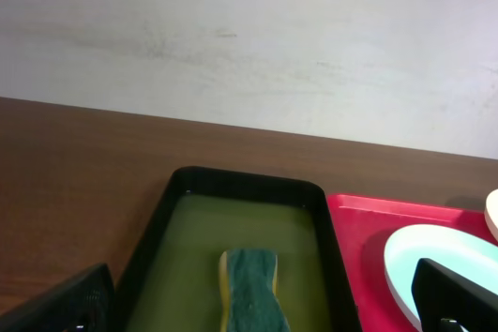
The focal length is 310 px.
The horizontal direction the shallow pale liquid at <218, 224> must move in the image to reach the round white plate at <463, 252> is right.
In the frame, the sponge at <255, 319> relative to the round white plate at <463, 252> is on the left.
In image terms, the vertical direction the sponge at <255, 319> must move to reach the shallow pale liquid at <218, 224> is up.
